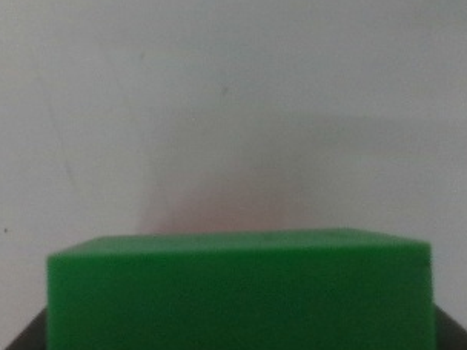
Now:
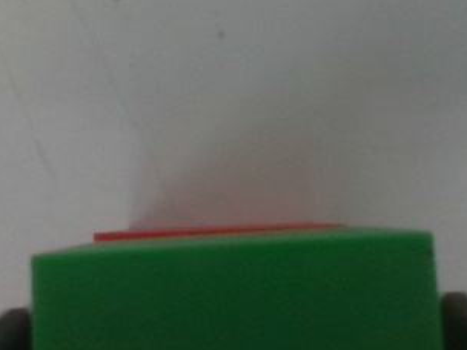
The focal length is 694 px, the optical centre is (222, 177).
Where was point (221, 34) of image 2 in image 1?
[225, 89]
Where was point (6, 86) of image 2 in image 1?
[46, 116]
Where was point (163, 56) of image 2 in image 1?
[177, 102]
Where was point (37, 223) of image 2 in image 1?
[61, 230]
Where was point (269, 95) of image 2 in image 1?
[260, 142]
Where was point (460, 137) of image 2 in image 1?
[408, 188]
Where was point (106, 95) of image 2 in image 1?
[128, 130]
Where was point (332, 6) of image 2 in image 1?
[315, 75]
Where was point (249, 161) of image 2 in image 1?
[240, 194]
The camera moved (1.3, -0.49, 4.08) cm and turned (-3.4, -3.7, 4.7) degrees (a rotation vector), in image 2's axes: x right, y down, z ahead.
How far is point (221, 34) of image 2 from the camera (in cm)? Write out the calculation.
Same point in image 1: (225, 89)
Lens distortion: small
Without the rotation = (225, 89) rotated by (3.4, 3.7, -4.7) degrees = (261, 45)
Shift in x = 261 - 221 = 40 px
Pixels from centre = 261 - 222 = 39 px
Depth = (focal length × move right - pixels from centre × move ahead) / shift = (694 × 1.3 - 39 × 4.08) / 40 = (902.2 - 159.12) / 40 = 743.08 / 40 = 18.6 cm
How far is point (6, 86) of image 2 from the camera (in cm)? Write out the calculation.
Same point in image 1: (46, 116)
Lens distortion: small
Without the rotation = (46, 116) rotated by (3.4, 3.7, -4.7) degrees = (86, 88)
Shift in x = 86 - 6 = 80 px
Pixels from centre = 86 - 222 = -136 px
Depth = (focal length × move right - pixels from centre × move ahead) / shift = (694 × 1.3 - (-136) × 4.08) / 80 = (902.2 - (-554.88)) / 80 = 1457.08 / 80 = 18.2 cm
